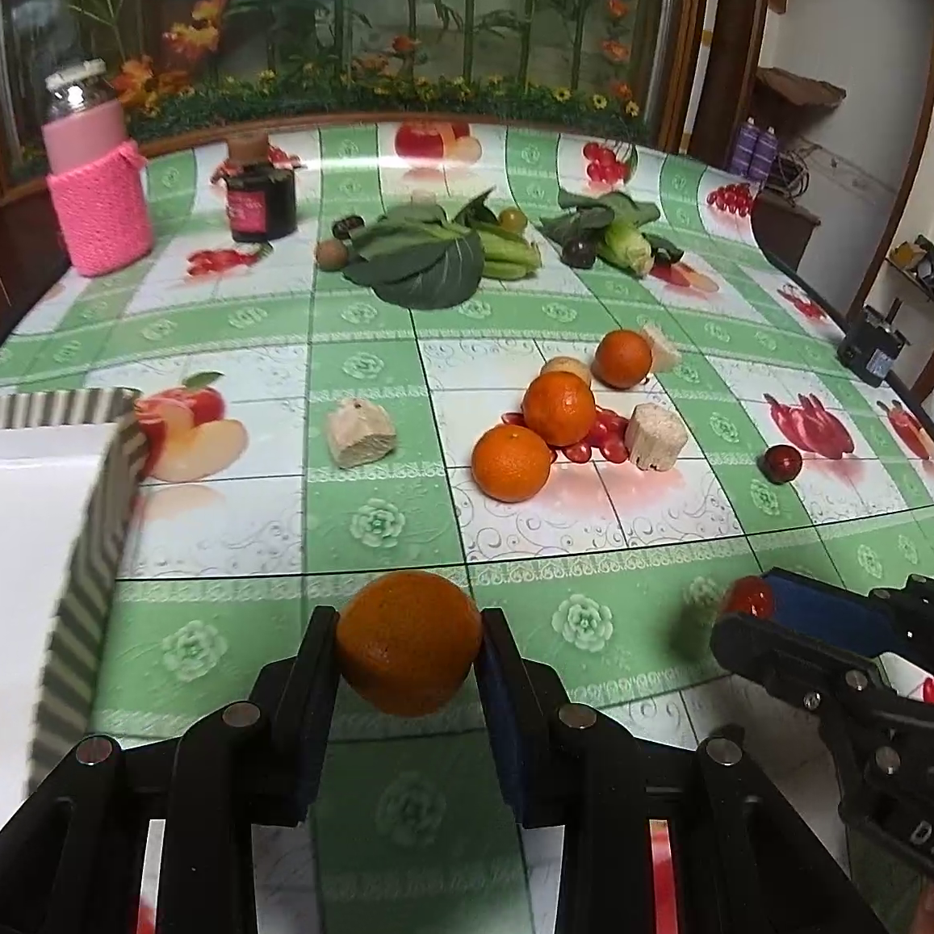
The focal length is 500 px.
Flicking between left and right images of a stereo camera here, which would appear to jump less: the orange fruit at pixel 409,635 or the brown round fruit at pixel 332,253?
A) the brown round fruit
B) the orange fruit

A) the brown round fruit

A scan reads the image's pixels row by row starting from the bottom. Which does it reach first, the orange fruit at pixel 409,635 or the brown round fruit at pixel 332,253?
A) the orange fruit
B) the brown round fruit

A) the orange fruit

If the photo were a map with north at the top, would the brown round fruit at pixel 332,253 be north of the orange fruit at pixel 409,635?
A) yes
B) no

A) yes

If this were one lens of a stereo pair, which would show the smaller disparity between left and right images: the brown round fruit at pixel 332,253 or the orange fruit at pixel 409,635?
A) the orange fruit
B) the brown round fruit

B) the brown round fruit

